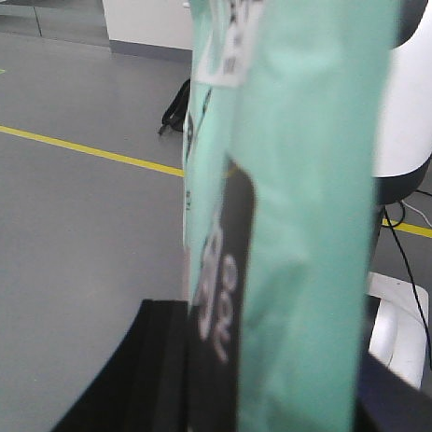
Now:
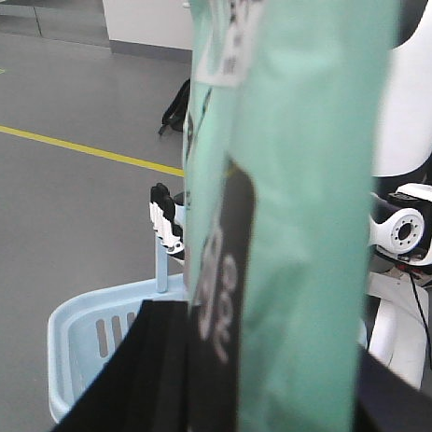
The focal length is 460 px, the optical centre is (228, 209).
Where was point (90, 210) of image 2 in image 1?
[91, 210]
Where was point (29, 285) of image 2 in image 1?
[30, 285]
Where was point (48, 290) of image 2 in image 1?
[49, 290]
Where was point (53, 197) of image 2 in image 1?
[54, 197]
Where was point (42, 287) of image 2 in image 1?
[43, 288]
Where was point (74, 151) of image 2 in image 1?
[74, 151]
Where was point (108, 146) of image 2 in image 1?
[109, 146]
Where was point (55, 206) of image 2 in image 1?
[56, 206]
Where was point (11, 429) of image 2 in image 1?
[13, 429]
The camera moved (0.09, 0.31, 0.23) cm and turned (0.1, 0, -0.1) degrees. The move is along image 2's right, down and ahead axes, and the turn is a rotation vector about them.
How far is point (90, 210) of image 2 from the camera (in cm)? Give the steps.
Match in image 1: (91, 210)
Lens distortion: small
Without the rotation = (91, 210) rotated by (-0.1, 0, 0.1) degrees = (91, 211)
Parallax in x = 91 - 90 = 1 px, too small to triangulate
Depth by eye ≈ 208.6 cm
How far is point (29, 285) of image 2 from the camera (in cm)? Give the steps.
Match in image 1: (30, 285)
Lens distortion: small
Without the rotation = (30, 285) rotated by (-0.1, 0, 0.1) degrees = (30, 285)
Parallax in x = 30 - 29 = 1 px, too small to triangulate
Depth by eye ≈ 171.2 cm
